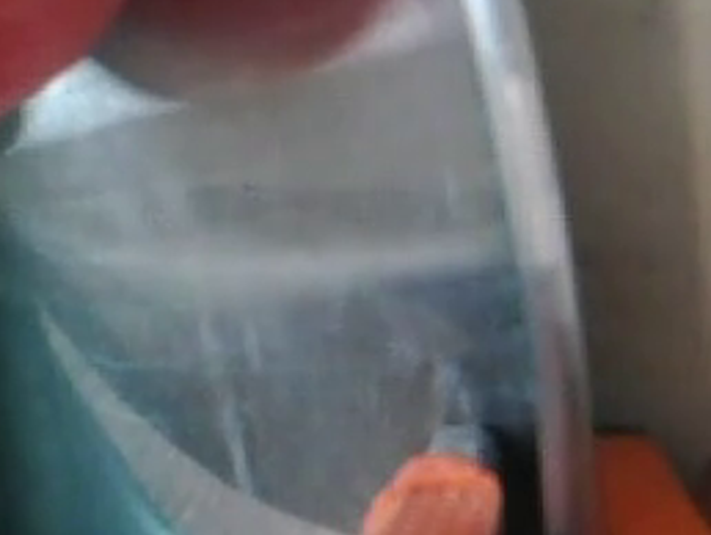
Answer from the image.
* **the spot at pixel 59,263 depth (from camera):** 0.163 m
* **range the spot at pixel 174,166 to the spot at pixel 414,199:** 0.033 m
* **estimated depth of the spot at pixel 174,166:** 0.141 m
